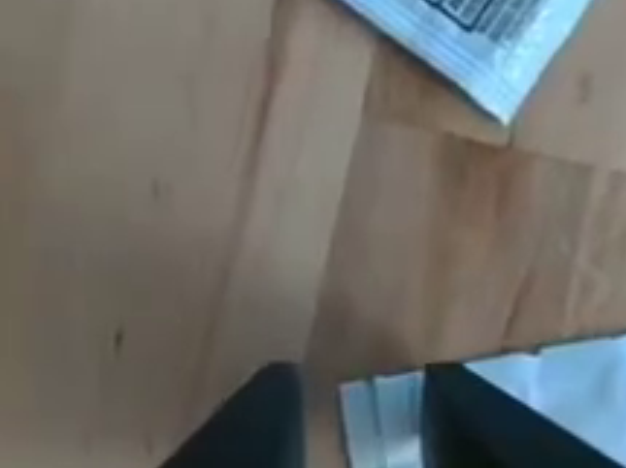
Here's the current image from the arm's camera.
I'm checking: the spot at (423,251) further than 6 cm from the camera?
yes
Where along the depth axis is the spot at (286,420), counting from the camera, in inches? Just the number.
3.5
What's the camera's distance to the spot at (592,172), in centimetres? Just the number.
11.4
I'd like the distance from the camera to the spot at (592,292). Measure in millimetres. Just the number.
116
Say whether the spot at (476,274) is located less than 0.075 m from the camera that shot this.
no
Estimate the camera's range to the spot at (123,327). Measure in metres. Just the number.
0.105
